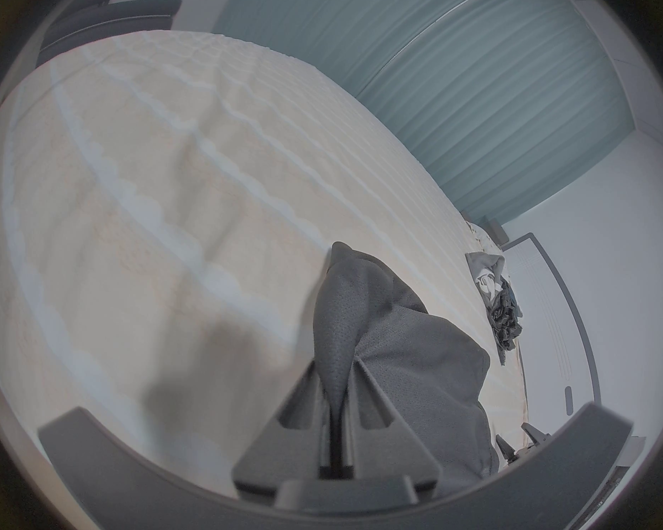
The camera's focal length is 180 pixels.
The point at (484, 315) nearer to the lens than the point at (468, 196)? (Y/N)

Y

The point at (499, 237) nearer to the lens than the point at (393, 241)? (Y/N)

N

The point at (482, 334) nearer to the lens than the point at (481, 311)? (Y/N)

Y

